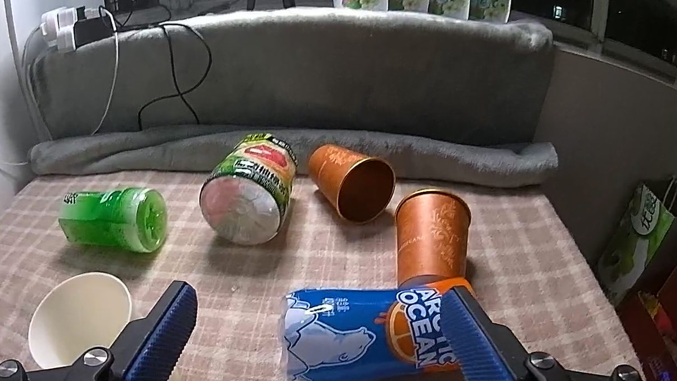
Question: With a depth crop keeping only points farther than some threshold, which of the paper cup near (358, 191) or the white cup near (89, 309) could be kept while the other is removed?
[1] the white cup
[2] the paper cup
Answer: 2

Question: Which should a helper touch first if told to work through the objects from right to left in this photo, the white cup near (89, 309) or the paper cup near (358, 191)?
[1] the paper cup
[2] the white cup
Answer: 1

Question: If this photo were mirrored horizontally, would the white cup near (89, 309) appear to the right or left of the paper cup near (358, 191)?
[1] right
[2] left
Answer: 1

Question: Suppose a radar at the camera lens pinged once. Would the echo off the paper cup near (358, 191) arrive after the echo off the white cup near (89, 309)?
[1] no
[2] yes
Answer: 2

